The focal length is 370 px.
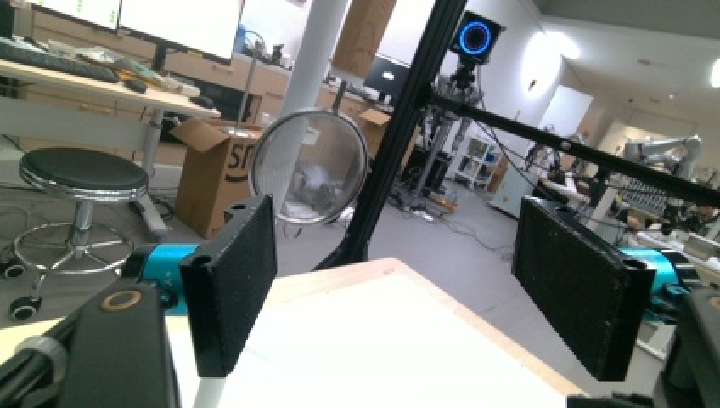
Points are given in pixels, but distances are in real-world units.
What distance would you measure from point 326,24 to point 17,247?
139.0cm

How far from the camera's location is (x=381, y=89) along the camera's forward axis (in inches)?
134.55

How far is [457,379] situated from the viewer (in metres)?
0.477

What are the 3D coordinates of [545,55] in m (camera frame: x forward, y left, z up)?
(5.227, -2.684, 2.111)

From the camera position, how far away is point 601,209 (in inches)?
124.46

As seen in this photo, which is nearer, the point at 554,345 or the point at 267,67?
the point at 554,345

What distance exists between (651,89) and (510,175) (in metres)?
2.042

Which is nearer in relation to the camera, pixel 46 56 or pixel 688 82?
pixel 46 56

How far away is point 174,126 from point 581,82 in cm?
542.5

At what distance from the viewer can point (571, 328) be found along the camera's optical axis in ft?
0.264

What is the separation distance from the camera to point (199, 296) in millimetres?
67

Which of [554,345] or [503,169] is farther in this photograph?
[503,169]

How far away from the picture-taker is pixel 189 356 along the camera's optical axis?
1.136ft

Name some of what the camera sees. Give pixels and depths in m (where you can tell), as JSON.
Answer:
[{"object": "ring", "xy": [309, 167]}, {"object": "pole", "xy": [318, 51], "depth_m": 0.210}]

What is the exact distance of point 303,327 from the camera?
18.53 inches

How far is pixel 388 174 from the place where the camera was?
1.466 meters

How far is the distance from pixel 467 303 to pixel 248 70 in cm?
206.4

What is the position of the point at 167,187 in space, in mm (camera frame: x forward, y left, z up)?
(2081, 1087, 85)
